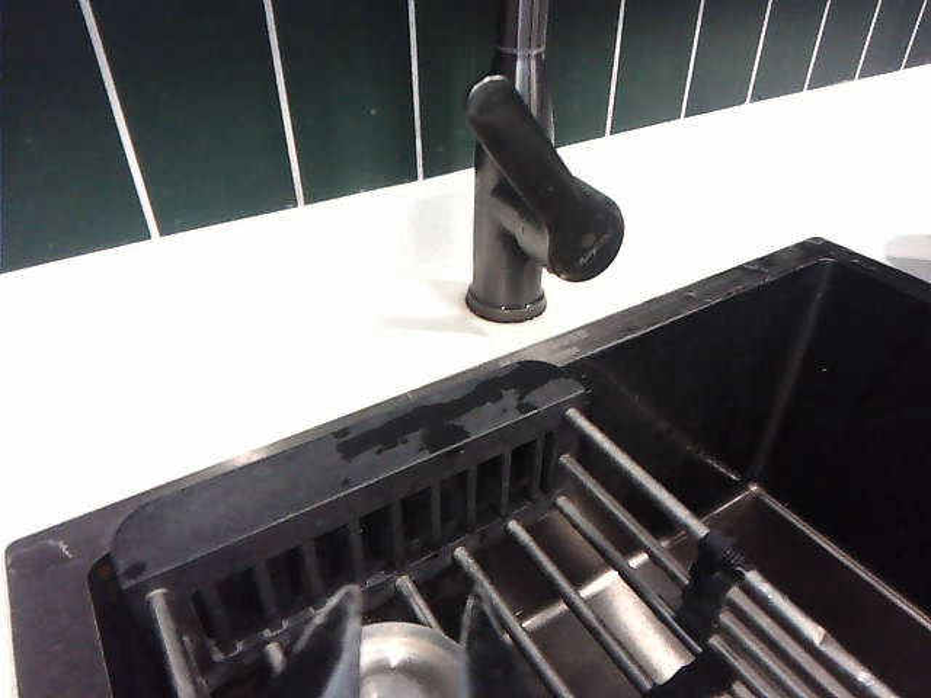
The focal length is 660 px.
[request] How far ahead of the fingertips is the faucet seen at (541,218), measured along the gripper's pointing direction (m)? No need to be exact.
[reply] approx. 0.22 m
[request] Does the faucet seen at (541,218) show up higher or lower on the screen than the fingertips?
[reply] higher
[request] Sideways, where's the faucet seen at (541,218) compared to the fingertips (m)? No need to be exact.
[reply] right 0.04 m
